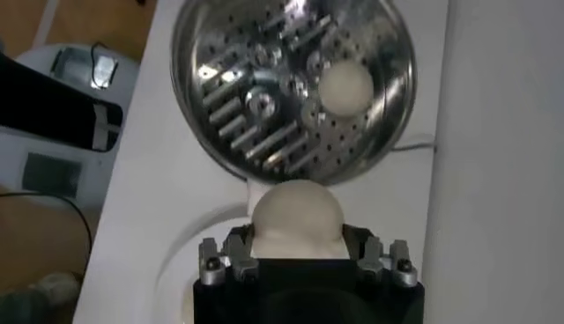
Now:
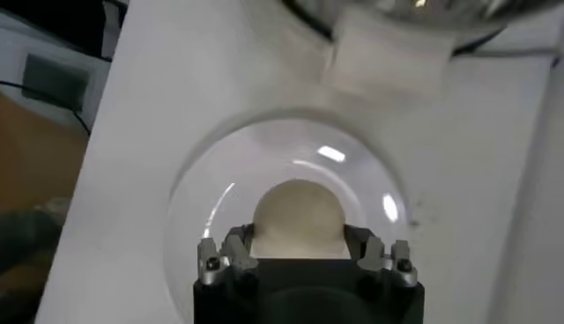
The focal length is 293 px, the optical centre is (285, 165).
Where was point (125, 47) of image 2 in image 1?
[117, 175]
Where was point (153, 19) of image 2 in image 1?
[137, 152]
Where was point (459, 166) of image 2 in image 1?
[377, 232]
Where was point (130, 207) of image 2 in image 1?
[126, 296]
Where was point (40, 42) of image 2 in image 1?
[38, 142]
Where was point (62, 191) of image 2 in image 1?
[55, 267]
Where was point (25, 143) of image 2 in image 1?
[20, 226]
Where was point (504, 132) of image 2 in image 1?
[408, 202]
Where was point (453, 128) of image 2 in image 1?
[369, 204]
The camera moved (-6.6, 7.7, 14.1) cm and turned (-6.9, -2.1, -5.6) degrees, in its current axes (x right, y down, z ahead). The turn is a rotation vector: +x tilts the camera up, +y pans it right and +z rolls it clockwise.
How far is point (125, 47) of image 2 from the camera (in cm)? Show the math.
In image 1: (117, 175)
Lens distortion: small
With the camera's turn undone = (117, 175) rotated by (6.9, 2.1, 5.6) degrees = (131, 124)
Disparity in y = 124 − 47 = 77 px
Pixels from centre = 124 − 165 = -41 px
Depth = (focal length × move down − pixels from centre × move ahead) ÷ disparity = (293 × 7.7 − (-41) × 14.1) ÷ 77 = (2256.1 − (-578.1)) ÷ 77 = 2834.2 ÷ 77 = 36.8 cm
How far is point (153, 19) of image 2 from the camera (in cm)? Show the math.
In image 1: (137, 152)
Lens distortion: small
With the camera's turn undone = (137, 152) rotated by (6.9, 2.1, 5.6) degrees = (152, 103)
Disparity in y = 103 − 19 = 84 px
Pixels from centre = 103 − 165 = -62 px
Depth = (focal length × move down − pixels from centre × move ahead) ÷ disparity = (293 × 7.7 − (-62) × 14.1) ÷ 84 = (2256.1 − (-874.2)) ÷ 84 = 3130.3 ÷ 84 = 37.3 cm
